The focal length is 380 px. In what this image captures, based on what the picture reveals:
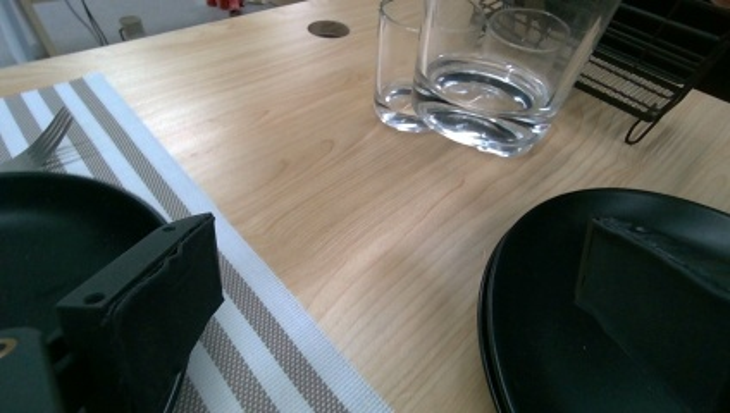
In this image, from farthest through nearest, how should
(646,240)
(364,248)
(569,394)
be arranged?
(364,248) → (569,394) → (646,240)

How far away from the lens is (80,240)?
0.198 metres

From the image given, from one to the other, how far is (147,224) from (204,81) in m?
0.190

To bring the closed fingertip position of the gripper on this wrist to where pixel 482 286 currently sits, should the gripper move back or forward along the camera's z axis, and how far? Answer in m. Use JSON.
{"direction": "forward", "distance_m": 0.067}

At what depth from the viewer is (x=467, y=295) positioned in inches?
8.29

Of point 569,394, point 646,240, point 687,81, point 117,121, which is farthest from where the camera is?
point 687,81

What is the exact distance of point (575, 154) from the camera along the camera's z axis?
0.311 meters

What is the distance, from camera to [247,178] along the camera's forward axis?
25.8cm

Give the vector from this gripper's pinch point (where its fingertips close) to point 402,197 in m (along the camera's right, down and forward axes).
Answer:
(0.017, -0.014, 0.145)

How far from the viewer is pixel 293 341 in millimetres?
184

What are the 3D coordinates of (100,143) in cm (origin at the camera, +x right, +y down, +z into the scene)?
(-19.1, -4.5, 26.9)

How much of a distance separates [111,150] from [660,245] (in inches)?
12.18

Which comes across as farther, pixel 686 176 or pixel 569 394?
pixel 686 176

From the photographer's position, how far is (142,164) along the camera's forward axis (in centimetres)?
25.8

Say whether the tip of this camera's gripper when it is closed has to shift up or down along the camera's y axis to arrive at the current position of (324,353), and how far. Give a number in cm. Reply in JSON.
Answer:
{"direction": "down", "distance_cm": 6.4}

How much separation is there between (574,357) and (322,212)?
6.24 inches

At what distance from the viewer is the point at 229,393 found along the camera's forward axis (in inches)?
6.53

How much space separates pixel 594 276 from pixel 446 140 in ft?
0.776

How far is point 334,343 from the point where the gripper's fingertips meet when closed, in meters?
0.097

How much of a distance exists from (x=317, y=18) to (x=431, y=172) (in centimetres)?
28.9

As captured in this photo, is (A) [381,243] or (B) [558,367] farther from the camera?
(A) [381,243]

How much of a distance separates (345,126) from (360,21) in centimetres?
21.9

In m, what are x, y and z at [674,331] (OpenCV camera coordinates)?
(0.055, 0.022, 0.066)

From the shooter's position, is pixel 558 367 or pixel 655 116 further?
pixel 655 116

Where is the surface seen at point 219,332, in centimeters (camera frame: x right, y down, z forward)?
(-7.1, 6.3, 18.4)

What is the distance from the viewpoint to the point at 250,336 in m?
0.184

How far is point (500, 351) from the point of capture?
152 mm
